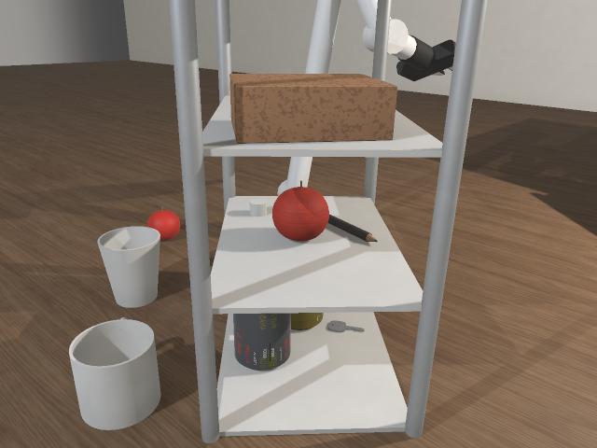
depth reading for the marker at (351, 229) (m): 0.62
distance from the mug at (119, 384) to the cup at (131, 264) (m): 0.24
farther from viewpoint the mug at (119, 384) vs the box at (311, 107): mug
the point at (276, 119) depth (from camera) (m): 0.42
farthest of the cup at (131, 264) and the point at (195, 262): cup at (131, 264)
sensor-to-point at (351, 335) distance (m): 0.68
